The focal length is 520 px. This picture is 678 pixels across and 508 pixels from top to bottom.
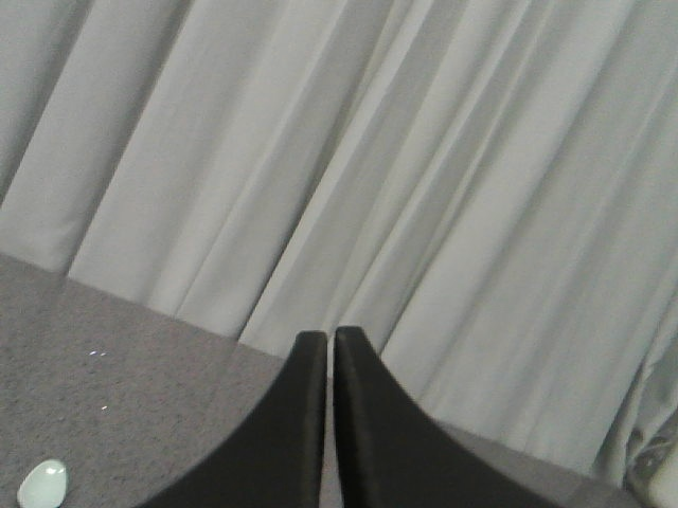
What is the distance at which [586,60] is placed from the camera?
760 mm

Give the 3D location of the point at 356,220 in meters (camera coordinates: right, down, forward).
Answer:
(0.043, -0.018, 0.769)

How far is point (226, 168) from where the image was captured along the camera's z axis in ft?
2.50

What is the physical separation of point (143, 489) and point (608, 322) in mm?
745

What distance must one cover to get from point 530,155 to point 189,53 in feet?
1.64

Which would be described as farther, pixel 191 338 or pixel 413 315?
pixel 413 315

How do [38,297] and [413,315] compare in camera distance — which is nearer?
[38,297]

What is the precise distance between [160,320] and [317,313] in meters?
0.24

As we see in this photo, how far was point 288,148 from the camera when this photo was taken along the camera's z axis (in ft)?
2.42

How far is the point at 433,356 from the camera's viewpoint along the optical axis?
3.039 ft

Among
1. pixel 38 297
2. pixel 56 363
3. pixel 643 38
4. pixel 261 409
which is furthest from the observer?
pixel 643 38

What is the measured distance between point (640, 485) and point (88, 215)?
107.5 cm

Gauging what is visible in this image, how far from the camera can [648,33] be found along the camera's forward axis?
772 millimetres

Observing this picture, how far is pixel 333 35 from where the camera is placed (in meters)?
0.70

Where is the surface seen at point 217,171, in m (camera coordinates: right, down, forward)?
(-0.159, -0.089, 0.770)

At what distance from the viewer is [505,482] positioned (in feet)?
0.22

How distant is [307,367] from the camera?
9.8 cm

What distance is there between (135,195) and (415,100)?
0.43m

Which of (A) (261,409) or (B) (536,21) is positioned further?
(B) (536,21)

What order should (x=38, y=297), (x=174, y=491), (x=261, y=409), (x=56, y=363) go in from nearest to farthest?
(x=174, y=491), (x=261, y=409), (x=56, y=363), (x=38, y=297)

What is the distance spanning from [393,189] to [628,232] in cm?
38.9

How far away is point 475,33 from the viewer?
725 millimetres

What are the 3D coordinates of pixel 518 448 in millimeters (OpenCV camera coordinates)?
(355, 398, 986)
